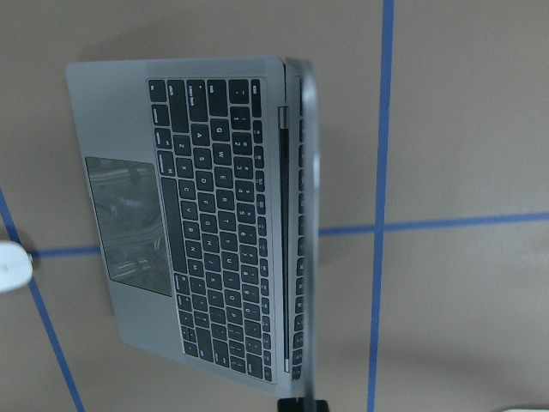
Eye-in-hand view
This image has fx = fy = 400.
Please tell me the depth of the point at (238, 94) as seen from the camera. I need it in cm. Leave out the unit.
28.8
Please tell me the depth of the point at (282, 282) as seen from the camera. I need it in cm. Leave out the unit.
33.9
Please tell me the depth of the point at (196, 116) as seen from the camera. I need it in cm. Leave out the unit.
31.1
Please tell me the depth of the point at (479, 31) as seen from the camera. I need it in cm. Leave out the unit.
36.0
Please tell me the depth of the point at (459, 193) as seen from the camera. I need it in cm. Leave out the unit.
42.7
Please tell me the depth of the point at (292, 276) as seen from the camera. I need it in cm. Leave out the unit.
33.6
